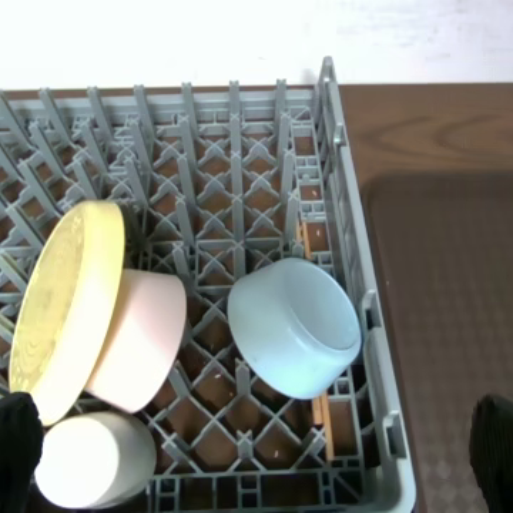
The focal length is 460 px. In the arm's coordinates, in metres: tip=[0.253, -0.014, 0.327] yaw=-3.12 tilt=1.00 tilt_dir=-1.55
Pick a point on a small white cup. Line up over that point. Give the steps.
Small white cup: pixel (97, 462)
Spot straight below the gripper: (245, 508)
Offset right in the picture: about -0.101 m
Offset up in the picture: about 0.022 m
Picture right, in the arm's axes = (cos(yaw), sin(yaw)) = (cos(-3.12), sin(-3.12)) = (-1.000, -0.022)
Picture up, in the arm's axes = (-sin(yaw), cos(yaw)) = (0.022, -1.000)
Move = offset right * picture right + offset up * picture up = -0.101 * (-1.000, -0.022) + 0.022 * (0.022, -1.000) = (0.101, -0.020) m
Goal = tip + move = (0.253, -0.014) + (0.101, -0.020) = (0.354, -0.034) m
Length of the move = sqrt(0.101^2 + (-0.020)^2) = 0.103 m
Already lined up (within 0.02 m)? 0.103 >= 0.02, so no
